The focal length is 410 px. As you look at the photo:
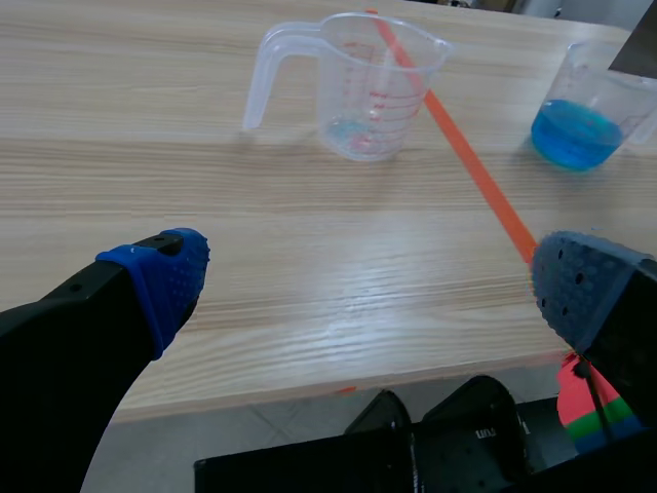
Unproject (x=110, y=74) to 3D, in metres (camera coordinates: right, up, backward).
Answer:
(-0.195, 0.158, -0.352)

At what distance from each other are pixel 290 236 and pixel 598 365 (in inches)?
7.83

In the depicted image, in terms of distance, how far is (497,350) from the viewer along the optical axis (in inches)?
9.21

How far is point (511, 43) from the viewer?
59.0 cm

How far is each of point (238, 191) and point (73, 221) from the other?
10.2 cm

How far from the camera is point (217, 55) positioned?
0.407 m

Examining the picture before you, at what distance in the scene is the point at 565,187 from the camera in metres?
0.362

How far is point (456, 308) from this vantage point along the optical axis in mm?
249

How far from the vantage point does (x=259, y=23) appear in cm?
47.8

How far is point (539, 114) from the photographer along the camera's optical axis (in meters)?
0.387

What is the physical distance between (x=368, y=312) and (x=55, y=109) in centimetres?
28.4

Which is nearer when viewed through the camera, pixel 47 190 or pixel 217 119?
pixel 47 190

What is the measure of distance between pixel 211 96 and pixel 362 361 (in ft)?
0.895

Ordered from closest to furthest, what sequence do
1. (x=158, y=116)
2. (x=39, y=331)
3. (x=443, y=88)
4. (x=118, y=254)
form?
1. (x=39, y=331)
2. (x=118, y=254)
3. (x=158, y=116)
4. (x=443, y=88)

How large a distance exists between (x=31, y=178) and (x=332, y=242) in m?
0.198

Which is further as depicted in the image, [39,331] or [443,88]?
[443,88]

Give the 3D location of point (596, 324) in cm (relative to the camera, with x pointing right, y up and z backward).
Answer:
(5.8, -1.5, -8.7)

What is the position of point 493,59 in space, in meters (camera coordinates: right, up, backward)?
(0.216, 0.261, -0.537)

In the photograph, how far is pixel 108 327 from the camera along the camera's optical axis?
0.077 meters

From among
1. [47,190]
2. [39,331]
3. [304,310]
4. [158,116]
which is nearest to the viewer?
[39,331]

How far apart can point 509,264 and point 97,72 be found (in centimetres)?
37.7

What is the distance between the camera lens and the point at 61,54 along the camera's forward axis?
35.9 cm

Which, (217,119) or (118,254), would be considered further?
(217,119)
